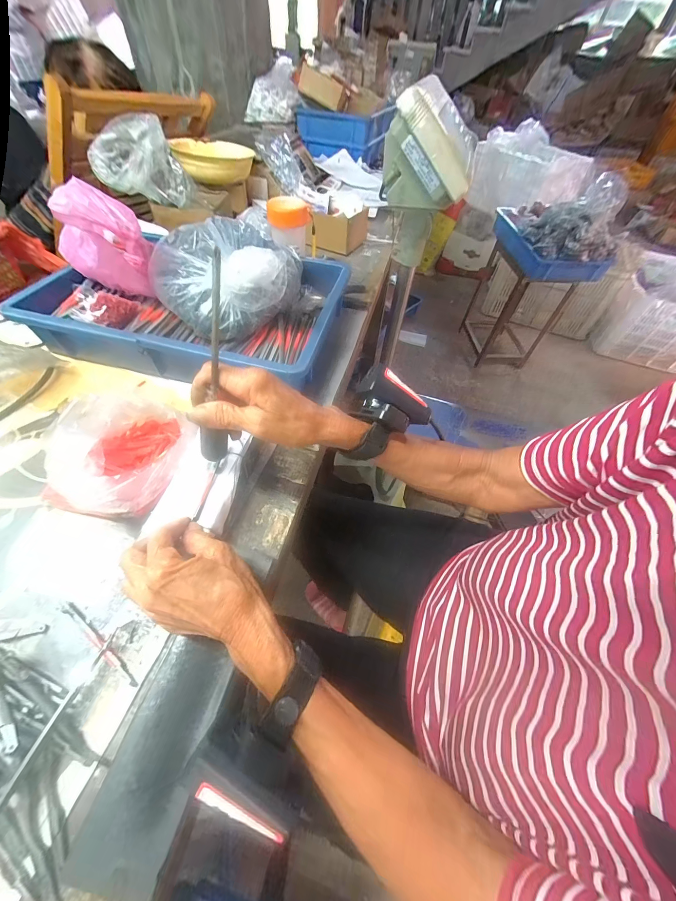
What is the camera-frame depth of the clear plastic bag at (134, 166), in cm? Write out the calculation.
Edge pixels: (93, 174), (187, 174)
Actual span parallel to the image plane ~ 18.9 cm
Apparent span = 187 - 93 = 94 px
Focal length ~ 310 px
Distance = focal length * actual span / apparent span = 310 * 18.9 / 94 = 62.3 cm
